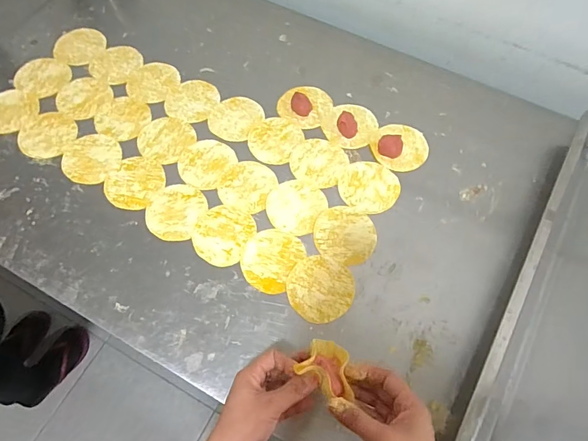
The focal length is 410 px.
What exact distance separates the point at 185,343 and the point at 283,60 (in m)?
0.461

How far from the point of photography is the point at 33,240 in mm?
538

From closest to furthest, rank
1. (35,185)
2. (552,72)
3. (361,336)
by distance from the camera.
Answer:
(361,336), (35,185), (552,72)

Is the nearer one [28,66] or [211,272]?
[211,272]

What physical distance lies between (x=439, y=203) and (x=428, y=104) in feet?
0.571

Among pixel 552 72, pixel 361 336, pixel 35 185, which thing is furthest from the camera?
pixel 552 72

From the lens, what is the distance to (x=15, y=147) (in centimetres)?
59.0

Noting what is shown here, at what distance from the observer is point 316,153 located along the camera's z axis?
0.603 metres

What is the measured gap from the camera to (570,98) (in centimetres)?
65.5

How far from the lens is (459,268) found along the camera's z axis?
0.535 meters

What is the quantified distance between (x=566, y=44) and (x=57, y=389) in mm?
1399

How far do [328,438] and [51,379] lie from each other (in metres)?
1.026

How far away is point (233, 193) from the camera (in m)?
0.574

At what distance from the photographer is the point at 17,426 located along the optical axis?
1.107 meters

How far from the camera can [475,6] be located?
0.629 metres

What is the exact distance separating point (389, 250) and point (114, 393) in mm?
1002

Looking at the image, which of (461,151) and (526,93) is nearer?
(461,151)

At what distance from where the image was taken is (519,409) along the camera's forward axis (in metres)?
0.466

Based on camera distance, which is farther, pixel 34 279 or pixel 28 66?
pixel 28 66

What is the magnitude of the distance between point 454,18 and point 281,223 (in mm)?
433

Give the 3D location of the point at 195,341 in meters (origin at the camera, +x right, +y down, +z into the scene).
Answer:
(-0.117, 0.143, 0.490)

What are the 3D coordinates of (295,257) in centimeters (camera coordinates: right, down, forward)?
(0.2, 4.7, 53.5)

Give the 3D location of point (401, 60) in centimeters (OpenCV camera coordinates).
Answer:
(17.8, -26.7, 68.8)
